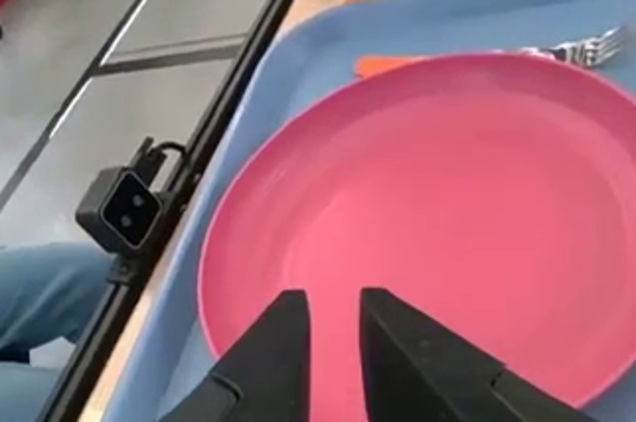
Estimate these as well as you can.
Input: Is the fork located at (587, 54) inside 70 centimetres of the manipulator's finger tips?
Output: yep
